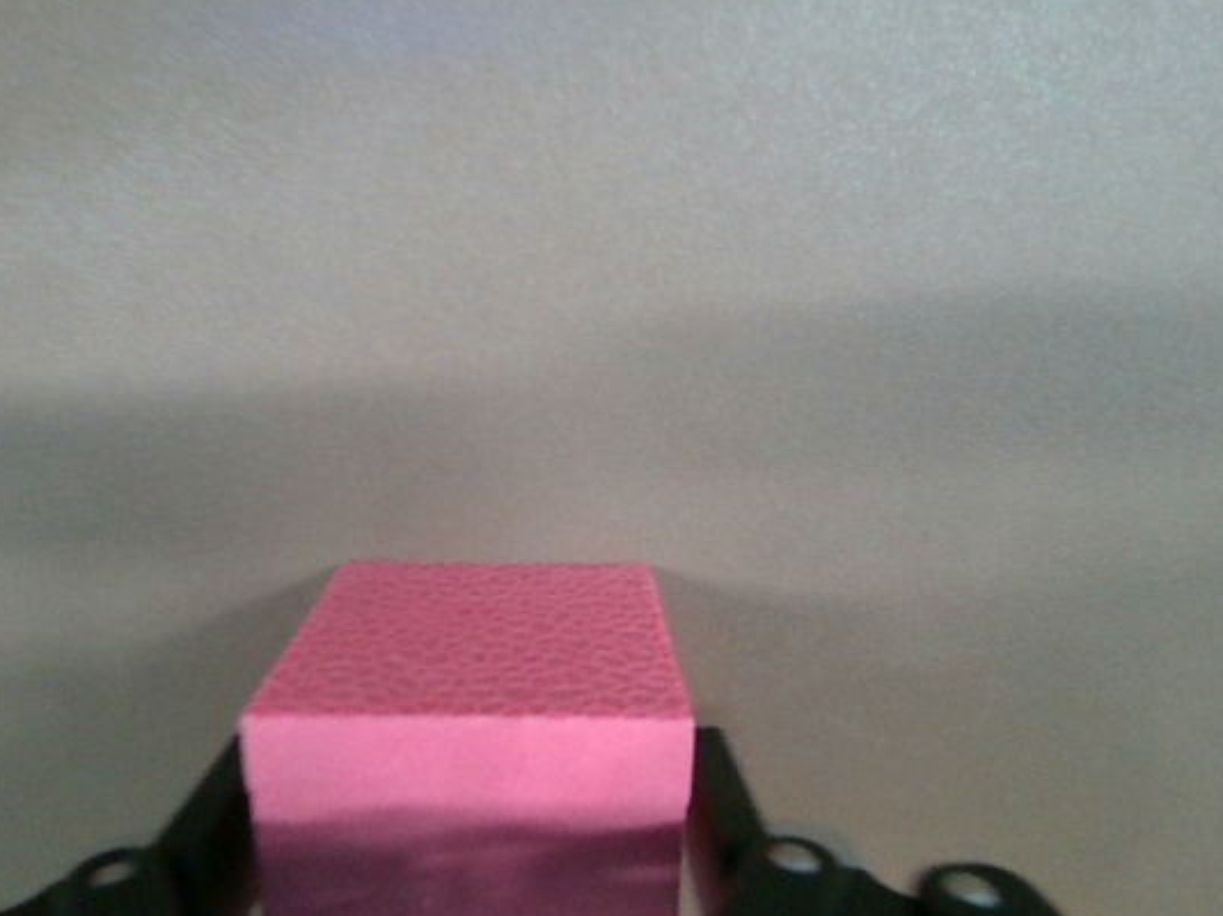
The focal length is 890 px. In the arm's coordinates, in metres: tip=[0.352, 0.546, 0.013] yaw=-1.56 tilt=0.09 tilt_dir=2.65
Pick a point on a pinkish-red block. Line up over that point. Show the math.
Pinkish-red block: pixel (463, 763)
Where the gripper would land: (482, 756)
Gap right in the picture: about 0.002 m
Gap up in the picture: about 0.025 m
Picture right, in the arm's axes = (cos(yaw), sin(yaw)) = (cos(-1.56), sin(-1.56)) = (0.011, -1.000)
Picture up, in the arm's axes = (-sin(yaw), cos(yaw)) = (1.000, 0.011)
Move = gap right * picture right + gap up * picture up = 0.002 * (0.011, -1.000) + 0.025 * (1.000, 0.011) = (0.025, -0.002) m
Goal = tip + move = (0.352, 0.546) + (0.025, -0.002) = (0.377, 0.544) m
Length of the move = sqrt(0.025^2 + (-0.002)^2) = 0.025 m
Lined up to begin with (within 0.02 m)? 0.025 >= 0.02, so no
